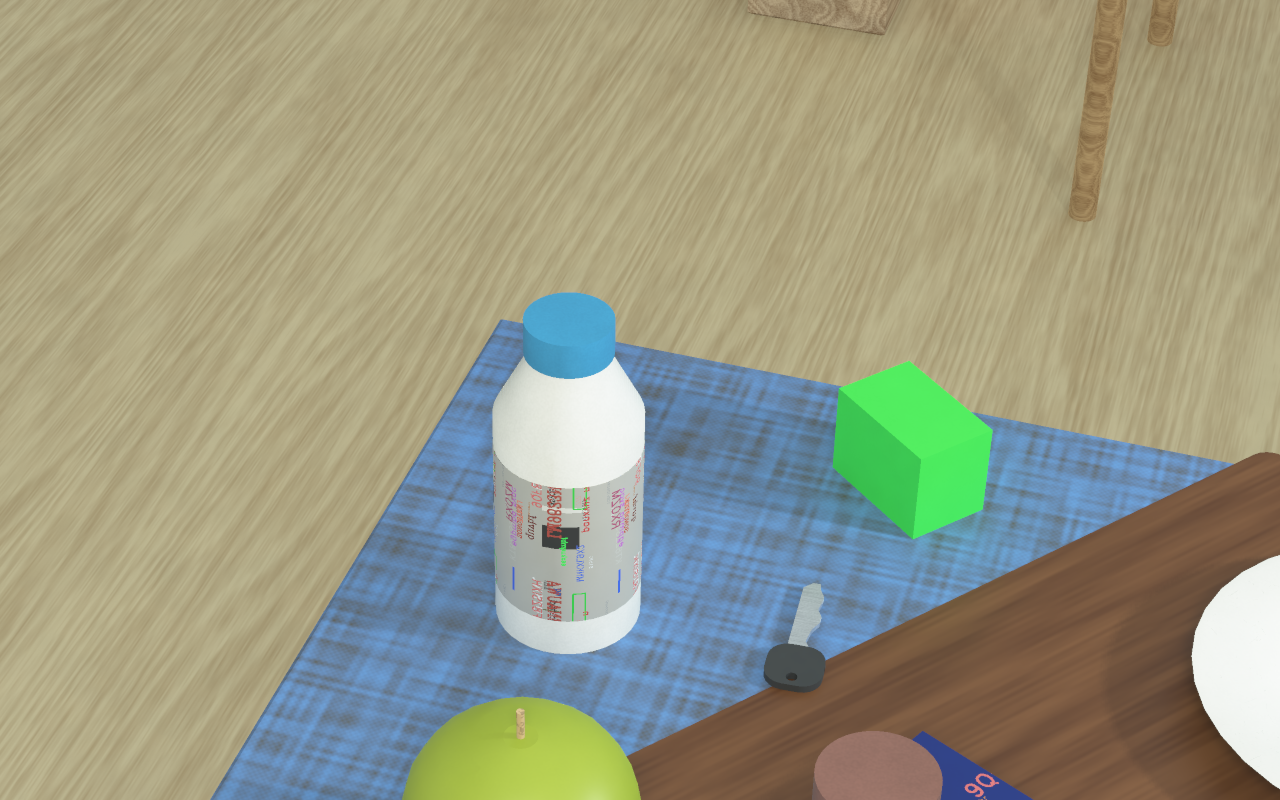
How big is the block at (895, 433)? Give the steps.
Physical size: about 6.8 cm
Endpoints: (843, 386), (980, 509)
Apparent size = sqrt((980 - 843)^2 + (509 - 386)^2) = 184 px
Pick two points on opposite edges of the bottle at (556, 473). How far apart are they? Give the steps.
Physical size: about 5.0 cm
Endpoints: (493, 473), (643, 473)
Apparent size = 643 - 493 = 150 px
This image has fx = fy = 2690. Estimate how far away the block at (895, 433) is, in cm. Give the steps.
Distance = focal length * physical size / apparent size = 2690 * 6.8 / 184 = 99.4 cm
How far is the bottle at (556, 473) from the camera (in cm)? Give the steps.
Distance = focal length * physical size / apparent size = 2690 * 5.0 / 150 = 89.7 cm
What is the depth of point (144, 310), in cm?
255.3
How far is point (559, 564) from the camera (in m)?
0.899
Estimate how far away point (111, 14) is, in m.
3.002
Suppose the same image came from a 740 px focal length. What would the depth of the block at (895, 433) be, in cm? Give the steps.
Distance = focal length * physical size / apparent size = 740 * 6.8 / 184 = 27.3 cm
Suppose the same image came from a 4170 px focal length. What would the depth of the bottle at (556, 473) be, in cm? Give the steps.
Distance = focal length * physical size / apparent size = 4170 * 5.0 / 150 = 139.0 cm
